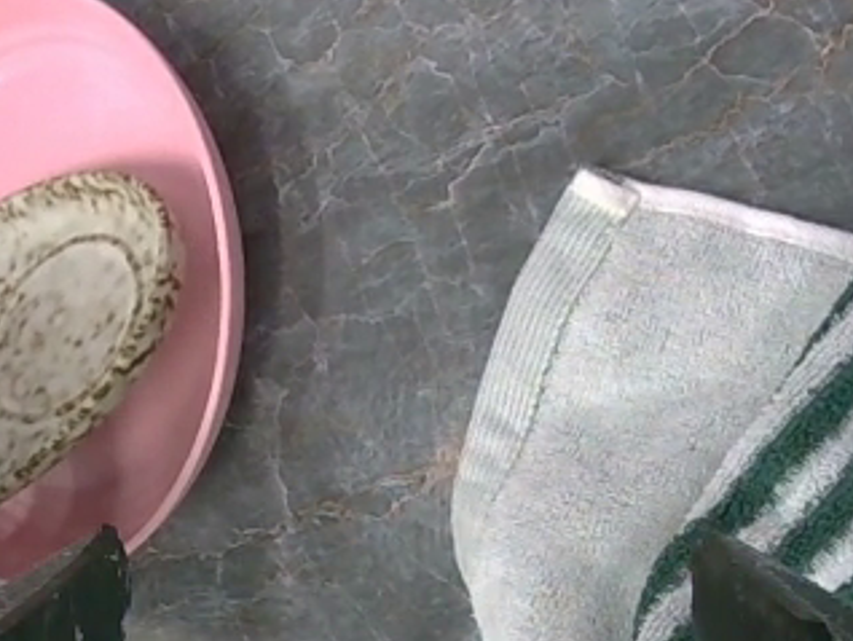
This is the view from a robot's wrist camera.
<question>which direction does the pink plate located at <17, 81> need to be dragged to reach the small white cloth located at <669, 307>, right or left?</question>
<answer>right</answer>
<question>Does the small white cloth located at <669, 307> measure less than 3.8 centimeters in width?</question>
<answer>no</answer>
<question>To bring the small white cloth located at <669, 307> over to the pink plate located at <17, 81>, does the robot need to move it down or up in the image?</question>
<answer>up</answer>
